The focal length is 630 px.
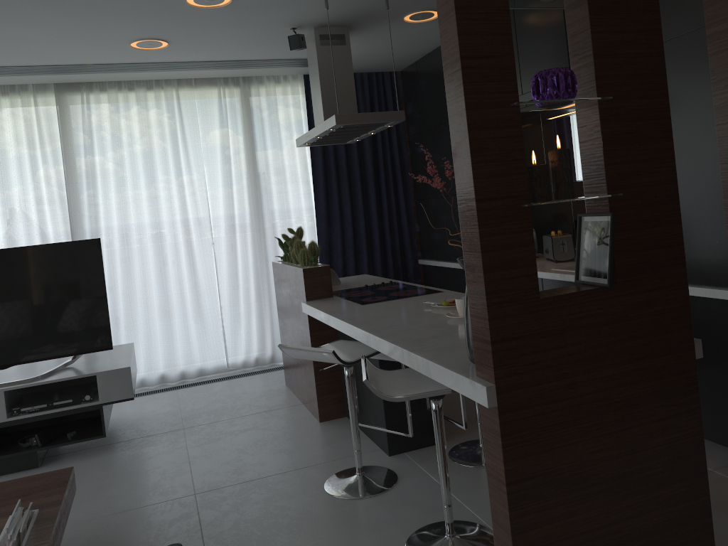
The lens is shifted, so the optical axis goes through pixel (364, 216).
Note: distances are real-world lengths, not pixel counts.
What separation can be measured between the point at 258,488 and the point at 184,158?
313 centimetres

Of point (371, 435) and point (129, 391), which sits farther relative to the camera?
point (129, 391)

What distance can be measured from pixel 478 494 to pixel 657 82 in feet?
6.07

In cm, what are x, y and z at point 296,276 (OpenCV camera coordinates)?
(-44, 39, 407)

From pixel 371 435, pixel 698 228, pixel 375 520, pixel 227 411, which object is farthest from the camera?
pixel 227 411

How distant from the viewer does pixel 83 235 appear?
513 centimetres

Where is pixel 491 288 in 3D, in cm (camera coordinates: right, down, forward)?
(36, 20, 177)

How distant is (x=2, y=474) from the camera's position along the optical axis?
359 cm

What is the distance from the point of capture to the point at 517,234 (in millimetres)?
1799

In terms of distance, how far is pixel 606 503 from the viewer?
187 centimetres

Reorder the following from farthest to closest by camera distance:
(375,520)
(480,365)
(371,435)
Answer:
(371,435), (375,520), (480,365)

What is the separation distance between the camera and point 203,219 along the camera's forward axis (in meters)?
5.42

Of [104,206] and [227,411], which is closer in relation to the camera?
[227,411]

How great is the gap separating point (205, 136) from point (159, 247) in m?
1.03

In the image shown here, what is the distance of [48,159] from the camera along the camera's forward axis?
5.07 meters

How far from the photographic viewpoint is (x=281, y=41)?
14.8 feet

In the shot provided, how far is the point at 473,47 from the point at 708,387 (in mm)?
2177

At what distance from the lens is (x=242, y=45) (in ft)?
14.8

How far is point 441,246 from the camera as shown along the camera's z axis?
5.49 meters

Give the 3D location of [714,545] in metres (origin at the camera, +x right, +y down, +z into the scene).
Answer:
(1.12, 1.05, 2.00)

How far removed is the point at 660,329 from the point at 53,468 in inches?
132

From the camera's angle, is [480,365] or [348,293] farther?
[348,293]

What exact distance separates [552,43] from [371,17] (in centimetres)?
119
